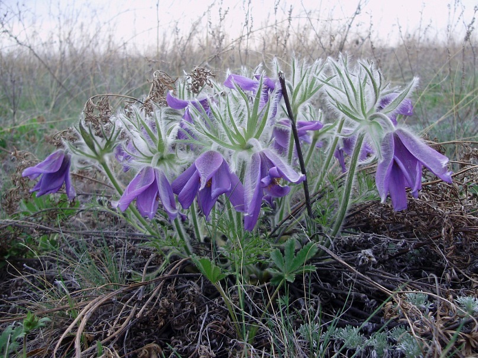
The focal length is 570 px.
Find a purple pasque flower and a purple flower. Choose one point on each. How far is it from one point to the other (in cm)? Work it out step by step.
Purple pasque flower: pixel (266, 183), depth ≈ 32.5 cm
Purple flower: pixel (406, 166), depth ≈ 33.2 cm
Offset in the image plane ≈ 8.2 cm
Depth offset = 33.2 - 32.5 = 0.7 cm
Distance = √(offset in the image plane² + depth offset²) = √(8.2² + 0.7²) = 8.2 cm
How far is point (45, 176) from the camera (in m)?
0.42
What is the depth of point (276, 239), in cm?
41.4
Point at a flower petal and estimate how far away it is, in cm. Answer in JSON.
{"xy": [253, 192], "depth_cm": 33.4}
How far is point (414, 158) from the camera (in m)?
0.33
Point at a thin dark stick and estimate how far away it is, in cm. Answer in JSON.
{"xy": [297, 142], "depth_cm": 37.0}
